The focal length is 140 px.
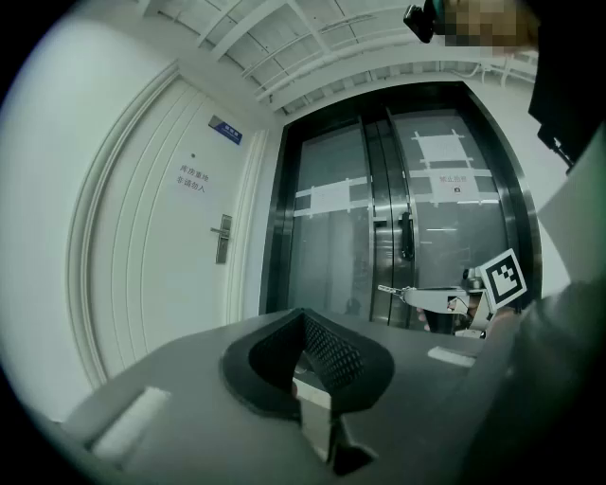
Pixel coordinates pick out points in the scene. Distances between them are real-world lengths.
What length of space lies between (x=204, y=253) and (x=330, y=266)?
82.8 cm

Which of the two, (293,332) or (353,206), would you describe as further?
(353,206)

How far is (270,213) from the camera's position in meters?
1.202

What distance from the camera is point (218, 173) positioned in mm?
841

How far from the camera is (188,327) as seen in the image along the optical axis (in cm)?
64.5

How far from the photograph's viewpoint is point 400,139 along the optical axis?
79.0cm

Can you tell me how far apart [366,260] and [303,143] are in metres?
1.315

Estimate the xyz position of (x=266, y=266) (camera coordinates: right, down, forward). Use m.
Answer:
(-0.298, 0.218, 1.114)

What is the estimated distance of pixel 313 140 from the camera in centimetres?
127.7

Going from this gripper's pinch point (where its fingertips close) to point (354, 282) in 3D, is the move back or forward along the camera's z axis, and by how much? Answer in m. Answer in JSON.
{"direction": "forward", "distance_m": 0.749}

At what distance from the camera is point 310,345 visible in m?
0.089

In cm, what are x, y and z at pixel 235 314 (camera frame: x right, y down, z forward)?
(-48.3, 53.4, 88.4)

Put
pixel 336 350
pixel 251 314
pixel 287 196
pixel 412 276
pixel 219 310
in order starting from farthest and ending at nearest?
pixel 287 196 > pixel 251 314 > pixel 219 310 > pixel 412 276 > pixel 336 350

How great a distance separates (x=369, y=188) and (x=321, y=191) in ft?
1.274

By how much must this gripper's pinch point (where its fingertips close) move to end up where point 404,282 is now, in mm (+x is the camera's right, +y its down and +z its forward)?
(553, 188, 571)

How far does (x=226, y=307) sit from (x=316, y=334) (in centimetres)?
102.3

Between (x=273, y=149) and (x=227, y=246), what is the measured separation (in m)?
1.023

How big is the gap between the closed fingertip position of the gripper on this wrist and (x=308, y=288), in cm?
97.2

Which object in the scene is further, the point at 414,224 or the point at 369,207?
the point at 369,207

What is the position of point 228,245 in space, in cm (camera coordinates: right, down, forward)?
(-51.6, 4.4, 91.6)

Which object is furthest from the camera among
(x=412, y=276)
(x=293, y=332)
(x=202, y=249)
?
(x=202, y=249)

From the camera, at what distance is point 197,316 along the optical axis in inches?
27.57

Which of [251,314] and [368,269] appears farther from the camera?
[251,314]

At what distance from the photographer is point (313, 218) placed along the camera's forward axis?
1.115 meters

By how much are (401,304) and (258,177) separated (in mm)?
1333

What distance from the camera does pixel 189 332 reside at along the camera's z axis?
642 mm

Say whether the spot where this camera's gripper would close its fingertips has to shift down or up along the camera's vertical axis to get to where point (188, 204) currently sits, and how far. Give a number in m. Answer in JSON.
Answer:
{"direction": "up", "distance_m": 0.261}
